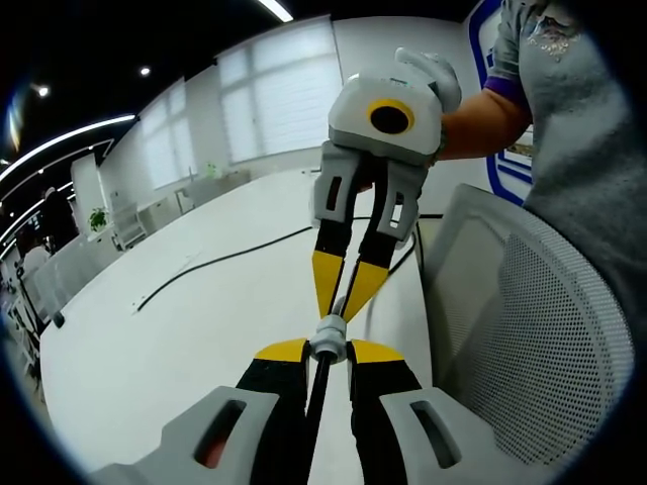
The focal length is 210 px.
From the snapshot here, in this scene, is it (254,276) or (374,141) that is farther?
(254,276)

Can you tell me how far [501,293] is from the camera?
0.178 metres

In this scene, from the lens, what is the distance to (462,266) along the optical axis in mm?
263

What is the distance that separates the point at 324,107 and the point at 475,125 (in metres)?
2.294

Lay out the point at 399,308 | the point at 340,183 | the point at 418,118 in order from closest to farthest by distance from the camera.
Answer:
the point at 418,118, the point at 340,183, the point at 399,308

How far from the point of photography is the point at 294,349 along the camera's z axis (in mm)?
92

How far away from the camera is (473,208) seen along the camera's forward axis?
26.1 cm

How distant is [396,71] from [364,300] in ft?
0.510

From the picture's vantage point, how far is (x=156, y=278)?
46.3 cm

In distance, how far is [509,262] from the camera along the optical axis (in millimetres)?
181

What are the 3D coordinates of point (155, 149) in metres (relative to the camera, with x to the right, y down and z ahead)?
(-3.208, -1.791, 2.729)

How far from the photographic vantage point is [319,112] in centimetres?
206.2

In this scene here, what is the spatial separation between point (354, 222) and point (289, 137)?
83.41 inches

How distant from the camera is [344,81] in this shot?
183.2 centimetres

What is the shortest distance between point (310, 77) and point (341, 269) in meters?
2.580

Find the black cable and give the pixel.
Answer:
[316,399]

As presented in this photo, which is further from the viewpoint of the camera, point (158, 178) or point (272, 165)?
point (158, 178)

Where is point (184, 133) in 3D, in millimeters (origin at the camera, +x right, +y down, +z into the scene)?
(-2250, -1755, 2492)
